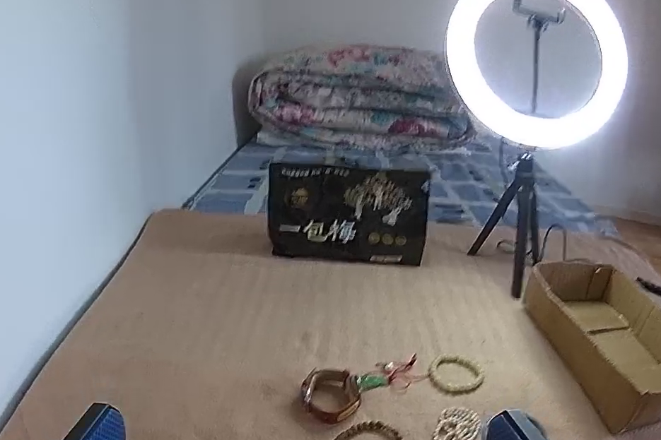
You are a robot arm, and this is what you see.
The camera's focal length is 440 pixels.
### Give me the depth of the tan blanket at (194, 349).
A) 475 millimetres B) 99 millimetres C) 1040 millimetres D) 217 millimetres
A)

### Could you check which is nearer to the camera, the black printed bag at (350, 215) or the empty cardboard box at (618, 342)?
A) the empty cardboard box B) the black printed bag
A)

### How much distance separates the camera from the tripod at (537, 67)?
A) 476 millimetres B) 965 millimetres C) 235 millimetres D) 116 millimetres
A)

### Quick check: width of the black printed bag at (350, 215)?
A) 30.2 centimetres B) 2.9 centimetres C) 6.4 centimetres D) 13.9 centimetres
D)

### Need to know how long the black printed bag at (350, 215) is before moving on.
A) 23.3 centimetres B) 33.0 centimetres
A)

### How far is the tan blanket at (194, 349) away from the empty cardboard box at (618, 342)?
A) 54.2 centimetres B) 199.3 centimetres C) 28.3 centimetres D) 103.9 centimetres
A)

